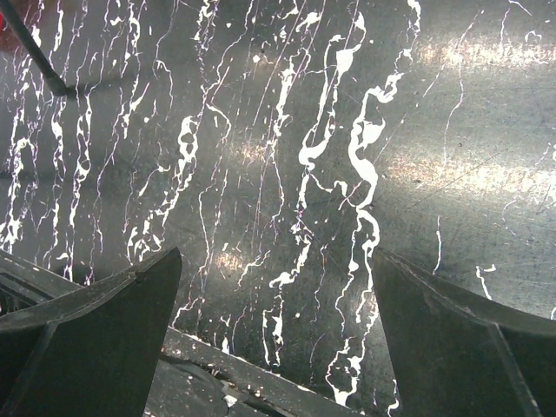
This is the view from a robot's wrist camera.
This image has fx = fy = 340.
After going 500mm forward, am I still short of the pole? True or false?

false

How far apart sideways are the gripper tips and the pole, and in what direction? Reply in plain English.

Probably 265mm to the left.

